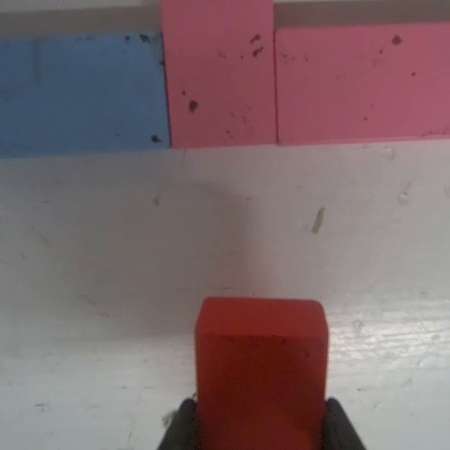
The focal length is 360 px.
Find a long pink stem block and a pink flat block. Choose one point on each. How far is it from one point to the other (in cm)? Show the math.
Long pink stem block: at (216, 21), depth ≈ 9.2 cm
Pink flat block: at (388, 83), depth ≈ 9.6 cm
Gap across the image ≈ 4.7 cm
Depth gap = 9.6 − 9.2 = 0.4 cm
Distance = √(gap across the image² + depth gap²) = √(4.7² + 0.4²) = 4.7 cm
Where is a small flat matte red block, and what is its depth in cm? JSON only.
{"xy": [260, 352], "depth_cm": 7.8}
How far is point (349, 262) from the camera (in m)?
0.119
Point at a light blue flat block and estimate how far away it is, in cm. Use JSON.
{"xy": [50, 94], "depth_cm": 9.4}
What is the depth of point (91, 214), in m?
0.114
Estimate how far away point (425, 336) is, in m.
0.125
